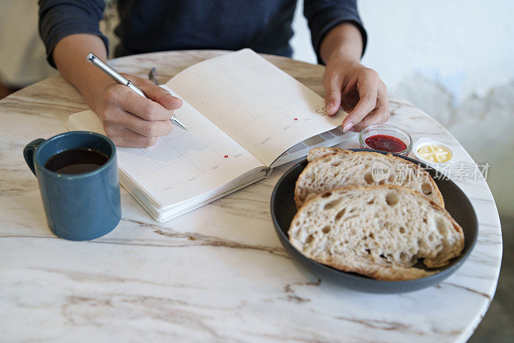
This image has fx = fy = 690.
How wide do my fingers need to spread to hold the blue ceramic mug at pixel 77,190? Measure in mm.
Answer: 96 millimetres
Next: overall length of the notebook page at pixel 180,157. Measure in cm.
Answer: 19.7 centimetres
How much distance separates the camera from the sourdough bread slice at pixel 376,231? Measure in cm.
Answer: 59.3 centimetres
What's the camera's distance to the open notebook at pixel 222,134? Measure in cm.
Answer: 73.3 centimetres
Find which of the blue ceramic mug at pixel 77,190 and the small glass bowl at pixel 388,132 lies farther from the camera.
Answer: the small glass bowl
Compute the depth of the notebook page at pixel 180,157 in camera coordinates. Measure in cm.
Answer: 69.8 centimetres
